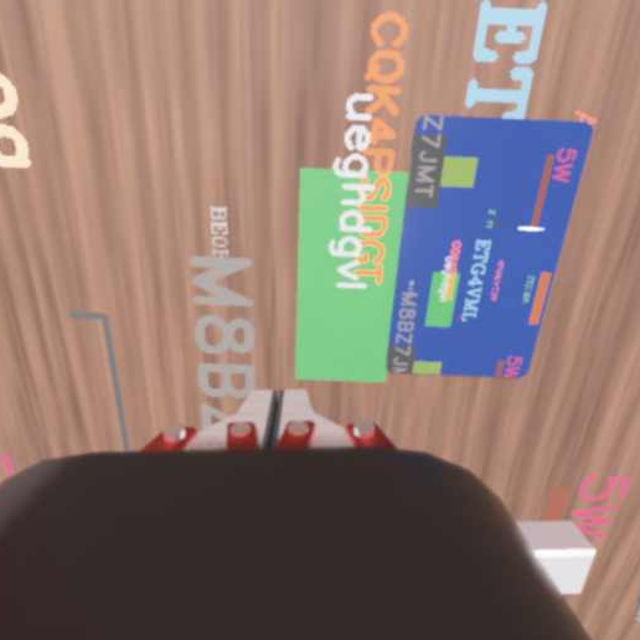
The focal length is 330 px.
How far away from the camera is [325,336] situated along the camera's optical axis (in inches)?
4.86

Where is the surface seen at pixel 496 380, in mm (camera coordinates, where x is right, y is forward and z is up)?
(68, 130, -23)

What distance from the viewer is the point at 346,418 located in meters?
0.14

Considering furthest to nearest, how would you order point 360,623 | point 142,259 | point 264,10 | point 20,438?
point 20,438 > point 142,259 > point 264,10 > point 360,623

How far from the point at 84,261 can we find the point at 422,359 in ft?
0.41

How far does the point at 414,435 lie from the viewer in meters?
0.14

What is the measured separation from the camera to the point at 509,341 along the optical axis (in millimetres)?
124

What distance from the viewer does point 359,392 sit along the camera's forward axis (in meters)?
0.13

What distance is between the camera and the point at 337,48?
95mm

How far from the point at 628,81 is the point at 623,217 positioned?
0.129ft

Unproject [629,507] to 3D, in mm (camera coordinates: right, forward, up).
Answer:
(137, 151, -83)

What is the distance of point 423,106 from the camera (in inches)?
3.93

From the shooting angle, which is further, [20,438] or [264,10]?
[20,438]

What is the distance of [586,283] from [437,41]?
0.09 metres

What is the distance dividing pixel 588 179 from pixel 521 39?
4.6 cm

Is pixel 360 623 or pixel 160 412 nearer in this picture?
pixel 360 623

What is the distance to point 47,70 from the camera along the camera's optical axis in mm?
96
